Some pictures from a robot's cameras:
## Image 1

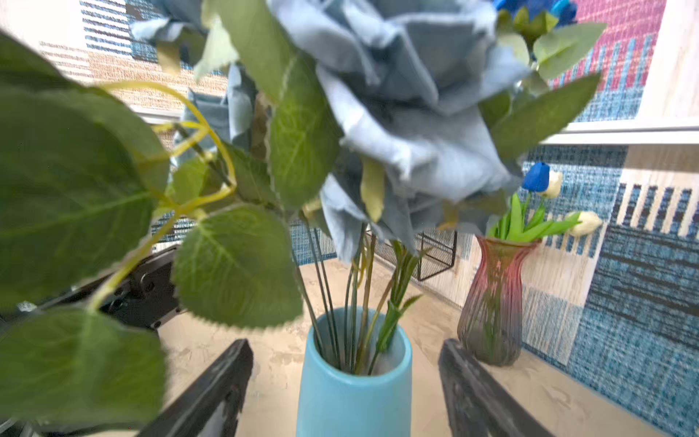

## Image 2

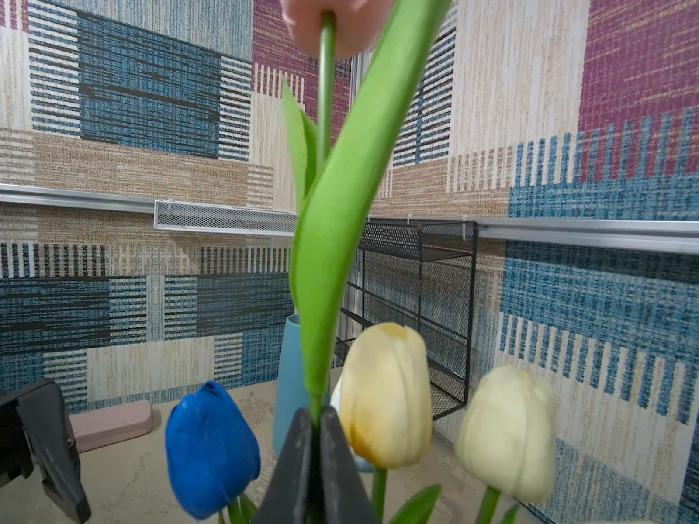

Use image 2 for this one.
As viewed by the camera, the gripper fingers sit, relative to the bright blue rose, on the right.
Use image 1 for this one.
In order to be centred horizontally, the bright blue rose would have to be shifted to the left.
